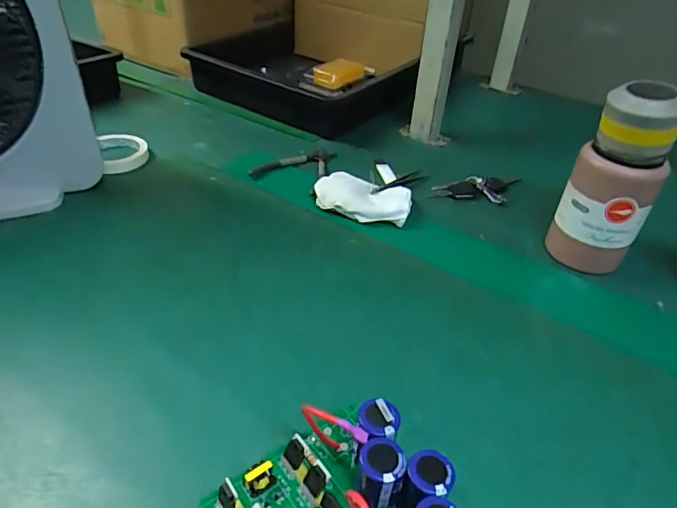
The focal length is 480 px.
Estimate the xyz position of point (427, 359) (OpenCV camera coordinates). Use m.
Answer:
(0.084, 0.099, 0.449)

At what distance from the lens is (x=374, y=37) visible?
102.6cm

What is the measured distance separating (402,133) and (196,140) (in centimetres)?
34.1

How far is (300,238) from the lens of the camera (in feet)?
1.926

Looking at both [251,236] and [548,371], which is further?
[251,236]

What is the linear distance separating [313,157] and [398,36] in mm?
461

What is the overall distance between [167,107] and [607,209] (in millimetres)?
715

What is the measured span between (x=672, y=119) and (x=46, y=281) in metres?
0.656

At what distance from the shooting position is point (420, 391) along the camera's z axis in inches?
16.56

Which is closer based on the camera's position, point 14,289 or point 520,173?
point 14,289

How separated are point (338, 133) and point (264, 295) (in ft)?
1.377

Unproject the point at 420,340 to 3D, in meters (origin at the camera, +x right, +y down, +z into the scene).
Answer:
(0.079, 0.084, 0.466)

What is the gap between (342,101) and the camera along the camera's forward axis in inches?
30.72

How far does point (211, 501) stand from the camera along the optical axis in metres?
0.326

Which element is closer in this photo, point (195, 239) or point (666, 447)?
point (666, 447)

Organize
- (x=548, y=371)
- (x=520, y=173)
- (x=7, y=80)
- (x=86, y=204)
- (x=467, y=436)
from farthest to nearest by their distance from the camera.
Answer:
(x=520, y=173)
(x=86, y=204)
(x=7, y=80)
(x=548, y=371)
(x=467, y=436)

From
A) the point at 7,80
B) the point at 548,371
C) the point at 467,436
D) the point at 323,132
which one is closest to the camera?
the point at 467,436

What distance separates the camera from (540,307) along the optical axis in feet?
1.703

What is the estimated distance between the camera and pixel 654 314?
0.520m

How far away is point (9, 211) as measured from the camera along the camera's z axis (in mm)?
567

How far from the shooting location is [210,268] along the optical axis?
1.759ft

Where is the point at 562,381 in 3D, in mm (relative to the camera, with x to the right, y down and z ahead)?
(206, 118, 441)

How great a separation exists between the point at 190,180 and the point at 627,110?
541 millimetres
